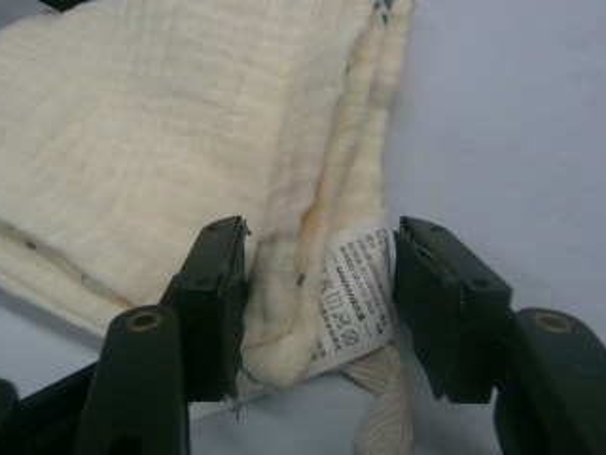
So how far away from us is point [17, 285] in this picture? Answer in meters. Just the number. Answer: 0.100
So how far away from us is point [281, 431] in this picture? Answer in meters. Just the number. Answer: 0.102
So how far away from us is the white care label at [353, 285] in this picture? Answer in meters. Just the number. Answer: 0.093
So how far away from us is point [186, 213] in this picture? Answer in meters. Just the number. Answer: 0.109
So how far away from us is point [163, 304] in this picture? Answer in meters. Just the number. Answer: 0.074
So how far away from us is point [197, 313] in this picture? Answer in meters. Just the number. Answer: 0.069
